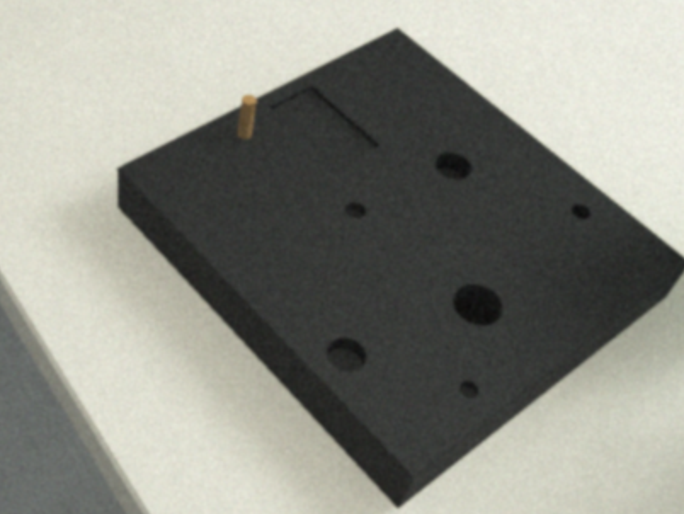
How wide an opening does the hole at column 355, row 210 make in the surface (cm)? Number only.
1.0

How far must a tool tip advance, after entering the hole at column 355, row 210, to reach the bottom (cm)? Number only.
0.6

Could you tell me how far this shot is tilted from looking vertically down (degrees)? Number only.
40

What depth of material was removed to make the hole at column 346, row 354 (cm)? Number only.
0.8

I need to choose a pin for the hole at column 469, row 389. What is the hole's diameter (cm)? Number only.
0.8

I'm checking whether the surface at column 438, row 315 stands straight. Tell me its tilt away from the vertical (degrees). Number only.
90

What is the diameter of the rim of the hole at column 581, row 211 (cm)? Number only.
0.9

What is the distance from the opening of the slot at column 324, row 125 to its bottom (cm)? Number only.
0.3

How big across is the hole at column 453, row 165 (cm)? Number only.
1.8

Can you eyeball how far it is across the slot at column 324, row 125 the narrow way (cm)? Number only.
2.8

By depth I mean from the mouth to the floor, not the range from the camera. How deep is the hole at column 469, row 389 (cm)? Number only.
0.5

